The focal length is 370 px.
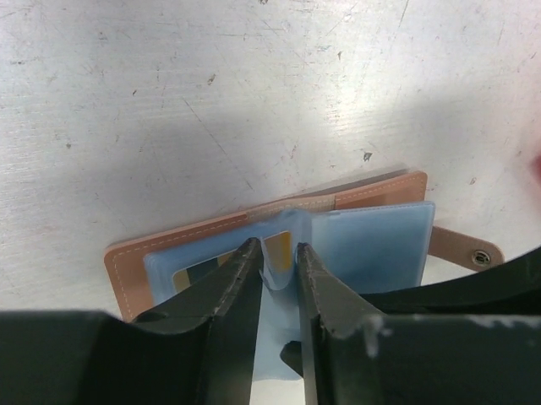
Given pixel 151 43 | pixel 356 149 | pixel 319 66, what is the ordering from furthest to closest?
1. pixel 356 149
2. pixel 319 66
3. pixel 151 43

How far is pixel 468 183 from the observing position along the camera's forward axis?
0.225 metres

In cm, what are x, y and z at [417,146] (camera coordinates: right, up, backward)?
(7.8, 3.0, -19.1)

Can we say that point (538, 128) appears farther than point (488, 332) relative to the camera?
Yes

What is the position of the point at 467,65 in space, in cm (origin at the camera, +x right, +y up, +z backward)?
(10.1, 7.0, -18.1)

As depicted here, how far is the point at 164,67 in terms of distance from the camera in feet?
0.408

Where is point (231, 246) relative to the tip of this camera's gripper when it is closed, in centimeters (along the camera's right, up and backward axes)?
(-2.0, 0.0, -1.0)

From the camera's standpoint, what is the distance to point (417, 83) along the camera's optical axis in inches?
6.80

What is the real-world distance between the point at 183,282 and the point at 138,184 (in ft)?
0.144

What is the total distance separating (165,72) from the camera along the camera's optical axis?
12.5 centimetres

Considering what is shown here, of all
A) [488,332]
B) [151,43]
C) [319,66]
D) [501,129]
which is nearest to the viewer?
[488,332]

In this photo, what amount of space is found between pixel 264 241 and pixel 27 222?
8.8cm

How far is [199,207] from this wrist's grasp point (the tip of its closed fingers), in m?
0.037

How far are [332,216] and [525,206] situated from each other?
19.5 cm

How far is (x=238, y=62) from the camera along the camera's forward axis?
5.27 inches

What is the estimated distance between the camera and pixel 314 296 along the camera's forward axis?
0.283ft

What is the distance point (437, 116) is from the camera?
188 millimetres

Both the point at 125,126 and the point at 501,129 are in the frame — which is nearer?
the point at 125,126

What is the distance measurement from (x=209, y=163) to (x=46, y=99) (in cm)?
5.6

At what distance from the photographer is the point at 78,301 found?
0.487ft

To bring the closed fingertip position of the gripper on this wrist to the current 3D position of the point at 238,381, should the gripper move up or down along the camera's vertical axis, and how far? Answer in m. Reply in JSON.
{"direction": "down", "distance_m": 0.024}

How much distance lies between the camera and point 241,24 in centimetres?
12.9

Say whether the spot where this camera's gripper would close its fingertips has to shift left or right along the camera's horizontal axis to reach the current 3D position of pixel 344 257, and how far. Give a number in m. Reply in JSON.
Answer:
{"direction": "right", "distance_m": 0.033}

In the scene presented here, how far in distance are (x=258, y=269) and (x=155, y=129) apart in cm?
6.1

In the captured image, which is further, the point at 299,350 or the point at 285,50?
the point at 299,350

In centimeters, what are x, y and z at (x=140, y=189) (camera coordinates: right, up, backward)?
(-4.8, 0.5, -13.9)

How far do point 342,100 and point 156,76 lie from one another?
7.8 cm
